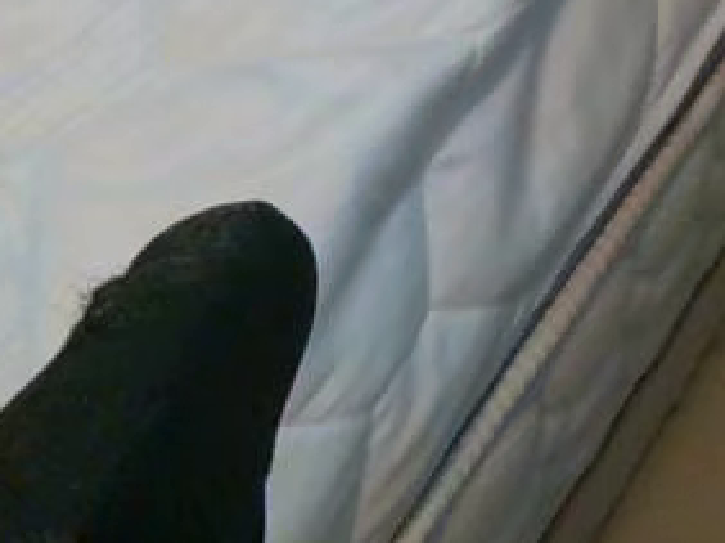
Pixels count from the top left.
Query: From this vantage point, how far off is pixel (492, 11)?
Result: 30.7 cm
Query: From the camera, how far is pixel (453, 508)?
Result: 35.2 cm
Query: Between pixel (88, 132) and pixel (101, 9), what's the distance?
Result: 4.3 cm
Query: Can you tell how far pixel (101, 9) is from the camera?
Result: 31.7 cm
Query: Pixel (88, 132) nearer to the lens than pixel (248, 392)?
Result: no
